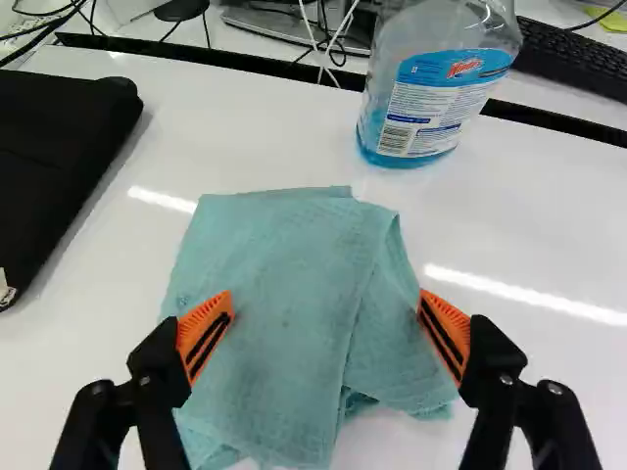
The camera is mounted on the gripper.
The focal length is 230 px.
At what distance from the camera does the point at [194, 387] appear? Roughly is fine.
about 16 centimeters
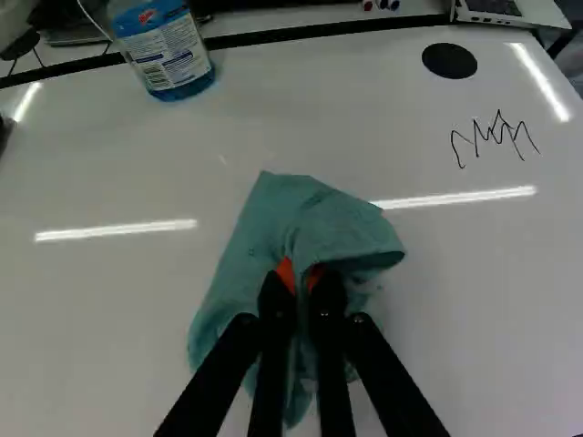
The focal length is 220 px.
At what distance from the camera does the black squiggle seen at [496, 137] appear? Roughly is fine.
about 30 centimeters
